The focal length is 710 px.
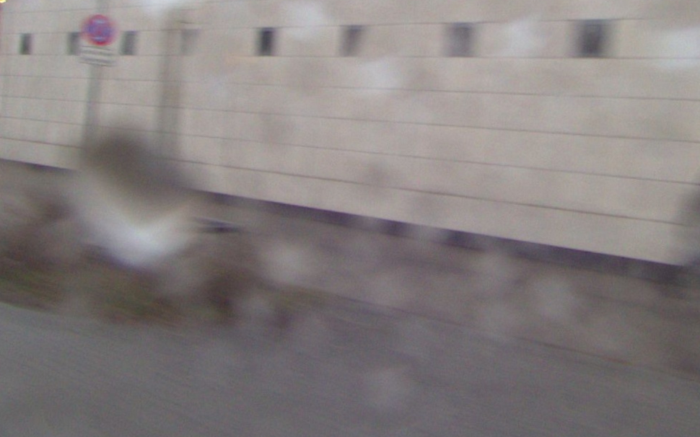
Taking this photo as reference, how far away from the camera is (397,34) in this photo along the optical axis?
44.0 ft

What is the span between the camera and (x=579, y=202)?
11352mm

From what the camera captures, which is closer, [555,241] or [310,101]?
[555,241]

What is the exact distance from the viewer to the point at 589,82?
441 inches

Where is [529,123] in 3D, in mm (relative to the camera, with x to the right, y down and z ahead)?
(3046, -1552, 11843)

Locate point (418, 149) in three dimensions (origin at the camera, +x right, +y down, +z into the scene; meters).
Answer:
(1.30, -1.24, 13.18)

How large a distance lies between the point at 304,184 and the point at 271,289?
835 cm

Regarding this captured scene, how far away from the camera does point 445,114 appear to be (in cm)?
1281

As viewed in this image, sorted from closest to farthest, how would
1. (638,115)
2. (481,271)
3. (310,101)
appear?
(481,271)
(638,115)
(310,101)

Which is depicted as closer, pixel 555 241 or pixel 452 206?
pixel 555 241

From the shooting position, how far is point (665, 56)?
34.4 ft

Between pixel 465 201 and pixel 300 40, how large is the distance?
511 centimetres

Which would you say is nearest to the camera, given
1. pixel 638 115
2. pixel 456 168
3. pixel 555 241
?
pixel 638 115

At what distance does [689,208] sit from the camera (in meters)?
8.94

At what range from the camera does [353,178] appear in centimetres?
1406

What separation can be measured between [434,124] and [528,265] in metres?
3.31

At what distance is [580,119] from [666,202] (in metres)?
1.88

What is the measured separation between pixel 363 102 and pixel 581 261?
5196 mm

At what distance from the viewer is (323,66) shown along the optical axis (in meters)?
14.5

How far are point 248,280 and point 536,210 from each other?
6.90 m

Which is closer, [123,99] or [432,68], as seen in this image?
[432,68]

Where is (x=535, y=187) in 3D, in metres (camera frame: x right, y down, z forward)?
(3.12, -0.51, 11.79)

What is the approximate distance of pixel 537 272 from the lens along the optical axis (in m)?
10.1
